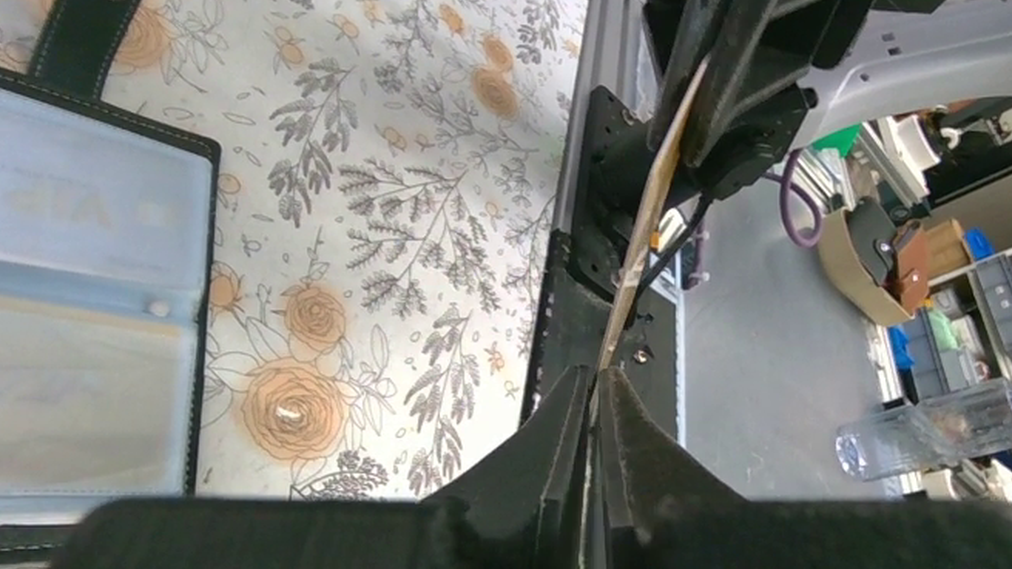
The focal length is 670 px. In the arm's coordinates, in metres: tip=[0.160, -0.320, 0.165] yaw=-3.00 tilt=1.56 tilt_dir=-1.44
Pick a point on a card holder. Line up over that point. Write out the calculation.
Card holder: pixel (79, 181)
Going straight down, the gripper lands at: (283, 540)
Offset right in the picture ≈ -0.109 m
Offset up in the picture ≈ 0.088 m
Picture right, in the arm's axes = (cos(yaw), sin(yaw)) = (cos(-3.00), sin(-3.00)) = (-0.990, -0.141)
Picture up, in the arm's axes = (-sin(yaw), cos(yaw)) = (0.141, -0.990)
Move = offset right × picture right + offset up × picture up = -0.109 × (-0.990, -0.141) + 0.088 × (0.141, -0.990) = (0.120, -0.072) m
Goal = tip + move = (0.160, -0.320) + (0.120, -0.072) = (0.280, -0.392) m
Length of the move = √(0.120² + (-0.072)²) = 0.140 m
Lined up before the move (within 0.02 m)? 0.140 ≥ 0.02, so no
